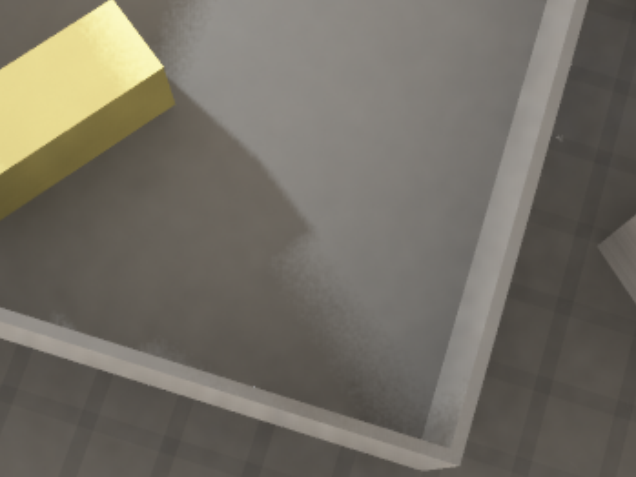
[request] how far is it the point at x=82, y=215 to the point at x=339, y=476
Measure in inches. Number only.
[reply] 7.5
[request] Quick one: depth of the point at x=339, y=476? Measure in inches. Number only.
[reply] 19.9
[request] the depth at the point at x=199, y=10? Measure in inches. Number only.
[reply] 22.1
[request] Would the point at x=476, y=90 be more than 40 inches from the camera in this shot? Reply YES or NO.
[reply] NO.
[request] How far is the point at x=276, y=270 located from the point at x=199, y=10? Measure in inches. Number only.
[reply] 6.1
